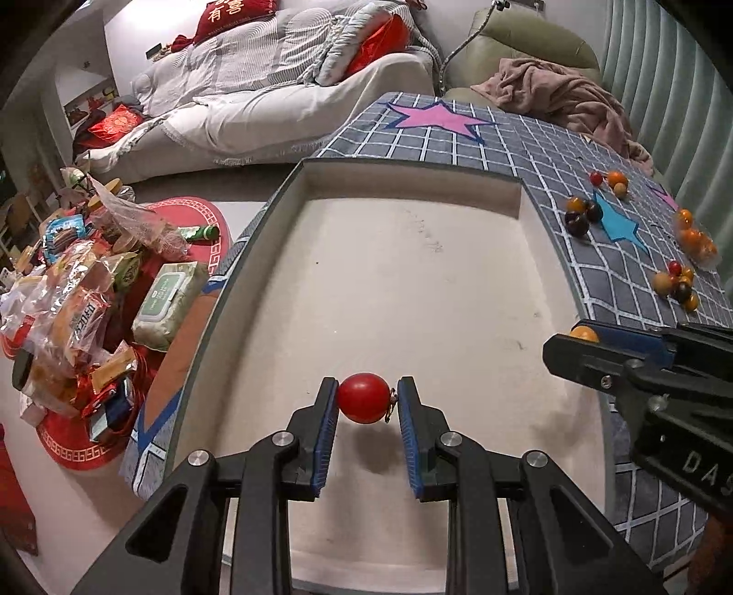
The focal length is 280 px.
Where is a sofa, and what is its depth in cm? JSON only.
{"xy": [274, 105], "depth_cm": 86.2}
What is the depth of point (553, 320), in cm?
16.6
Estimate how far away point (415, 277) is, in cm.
18.8
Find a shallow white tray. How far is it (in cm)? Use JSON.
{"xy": [412, 284], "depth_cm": 18.4}
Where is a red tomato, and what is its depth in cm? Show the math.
Position in the image: (363, 397)
Endpoints: (364, 372), (364, 424)
Apparent size = 424 - 372 = 52 px
Physical size ≈ 2.2 cm
Depth = focal length × physical size / apparent size = 280 × 2.2 / 52 = 11.8 cm
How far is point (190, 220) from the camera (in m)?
0.569
